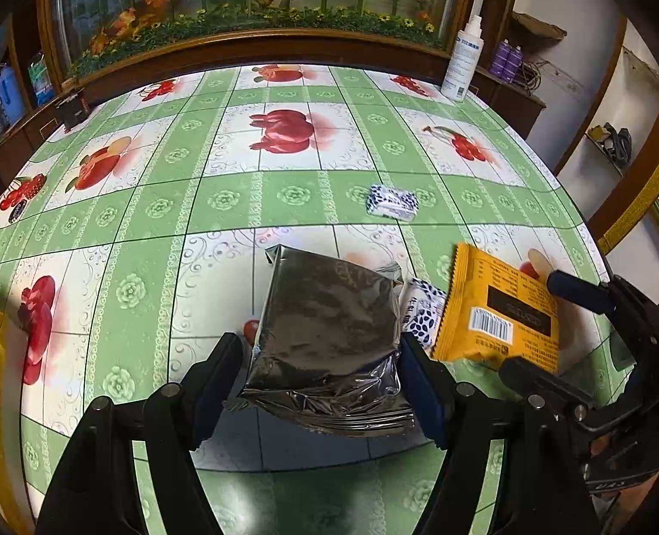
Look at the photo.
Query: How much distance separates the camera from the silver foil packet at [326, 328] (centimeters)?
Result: around 10.6 cm
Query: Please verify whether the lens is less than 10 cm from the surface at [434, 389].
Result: yes
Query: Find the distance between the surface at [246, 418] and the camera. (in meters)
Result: around 0.103 m
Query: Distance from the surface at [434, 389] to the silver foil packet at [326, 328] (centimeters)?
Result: around 4.9 cm
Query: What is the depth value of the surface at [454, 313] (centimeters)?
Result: around 13.5 cm
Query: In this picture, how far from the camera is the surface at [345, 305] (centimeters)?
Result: around 11.3 cm
